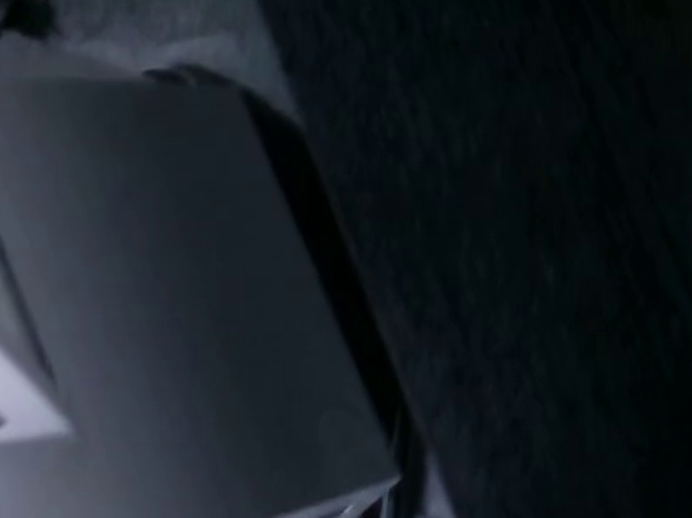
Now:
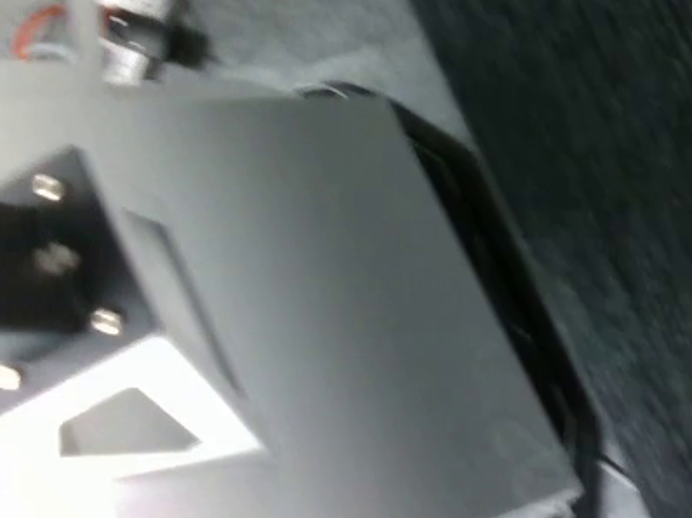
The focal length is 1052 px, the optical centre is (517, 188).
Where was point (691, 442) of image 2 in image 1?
[499, 442]
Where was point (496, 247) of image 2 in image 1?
[339, 244]
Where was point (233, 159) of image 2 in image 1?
[74, 140]
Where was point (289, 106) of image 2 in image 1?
[136, 92]
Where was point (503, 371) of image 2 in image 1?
[336, 366]
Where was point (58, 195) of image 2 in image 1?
out of view
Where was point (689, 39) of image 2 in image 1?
[527, 72]
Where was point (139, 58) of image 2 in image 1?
out of view
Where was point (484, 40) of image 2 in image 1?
[335, 55]
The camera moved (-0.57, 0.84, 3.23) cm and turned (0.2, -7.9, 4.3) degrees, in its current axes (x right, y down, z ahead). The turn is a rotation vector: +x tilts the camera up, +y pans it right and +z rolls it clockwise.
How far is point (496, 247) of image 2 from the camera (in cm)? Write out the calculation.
Same point in image 1: (339, 244)
Lens distortion: small
Corrected for the turn = (339, 244) rotated by (-0.2, 7.9, -4.3) degrees = (490, 255)
Disparity in y = 255 - 247 = 8 px, too small to triangulate
Depth by eye: about 96.3 cm
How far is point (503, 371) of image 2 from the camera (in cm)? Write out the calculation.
Same point in image 1: (336, 366)
Lens distortion: small
Corrected for the turn = (336, 366) rotated by (-0.2, 7.9, -4.3) degrees = (496, 375)
Disparity in x = 496 - 503 = -7 px, too small to triangulate
Depth by eye: about 88.5 cm
